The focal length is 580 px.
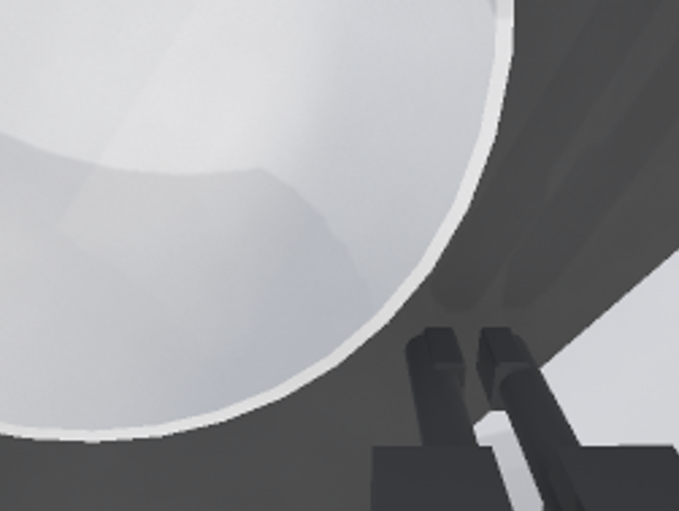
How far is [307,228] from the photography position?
0.131 meters

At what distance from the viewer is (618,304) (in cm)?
15.6

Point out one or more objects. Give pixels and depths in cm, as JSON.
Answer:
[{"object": "bowl", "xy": [71, 52], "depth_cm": 12.2}]

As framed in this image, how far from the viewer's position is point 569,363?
163mm

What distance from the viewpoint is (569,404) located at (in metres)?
0.169

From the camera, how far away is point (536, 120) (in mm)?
134

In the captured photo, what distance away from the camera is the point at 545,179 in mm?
140
